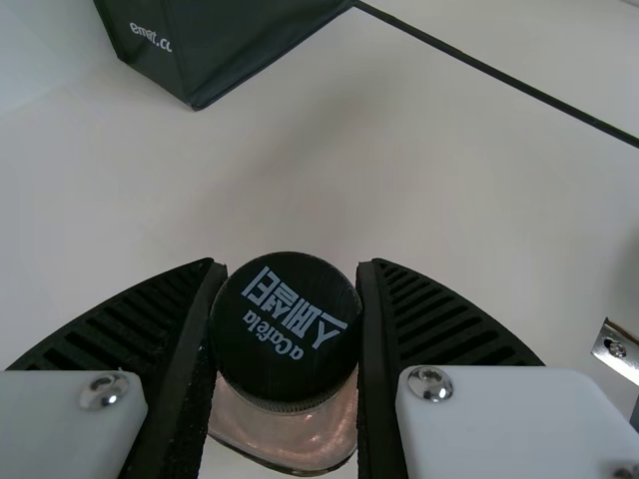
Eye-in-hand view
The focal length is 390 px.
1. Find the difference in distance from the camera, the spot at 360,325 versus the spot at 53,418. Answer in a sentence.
The spot at 360,325 sits 1.5in further back.
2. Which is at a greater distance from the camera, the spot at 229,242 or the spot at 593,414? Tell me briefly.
Farther: the spot at 229,242
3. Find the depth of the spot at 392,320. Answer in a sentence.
Its depth is about 3.7in.
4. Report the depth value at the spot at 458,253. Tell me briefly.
Around 13.4in.
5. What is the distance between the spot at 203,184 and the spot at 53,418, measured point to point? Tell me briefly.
Straight line: 12.4in.
